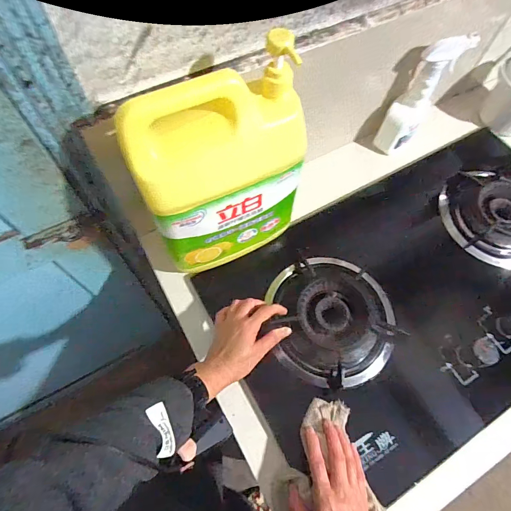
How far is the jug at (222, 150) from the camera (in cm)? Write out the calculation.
Edge pixels: (120, 151), (301, 61)
Physical span ≈ 28.6 cm
Span in the image = sqrt((301 - 120)^2 + (151 - 61)^2) = 202 px
Focal length ≈ 340 px
Distance from the camera = focal length * physical span / span in the image = 340 * 28.6 / 202 = 48.1 cm
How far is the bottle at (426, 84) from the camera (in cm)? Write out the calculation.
Edge pixels: (466, 34), (382, 153)
Physical span ≈ 31.1 cm
Span in the image = sqrt((466 - 382)^2 + (153 - 34)^2) = 146 px
Distance from the camera = focal length * physical span / span in the image = 340 * 31.1 / 146 = 72.4 cm
